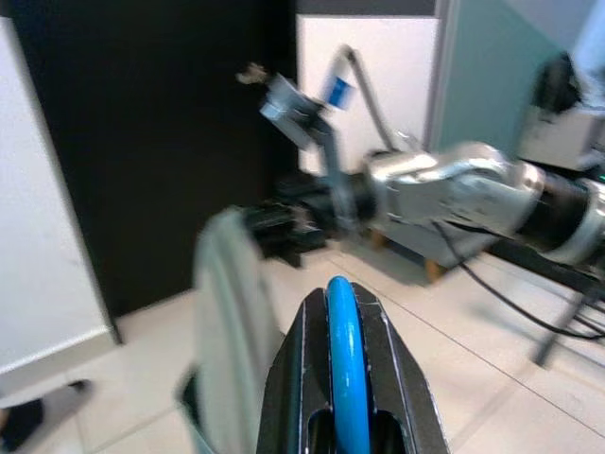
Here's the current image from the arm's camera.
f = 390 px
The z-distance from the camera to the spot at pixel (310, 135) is thirteen inches.
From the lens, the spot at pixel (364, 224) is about thirteen inches away.
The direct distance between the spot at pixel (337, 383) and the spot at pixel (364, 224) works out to ten inches.
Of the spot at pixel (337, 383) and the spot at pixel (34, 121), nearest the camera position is the spot at pixel (337, 383).
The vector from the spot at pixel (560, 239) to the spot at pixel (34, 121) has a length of forty-two inches.
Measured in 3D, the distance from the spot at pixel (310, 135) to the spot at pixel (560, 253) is nine inches.
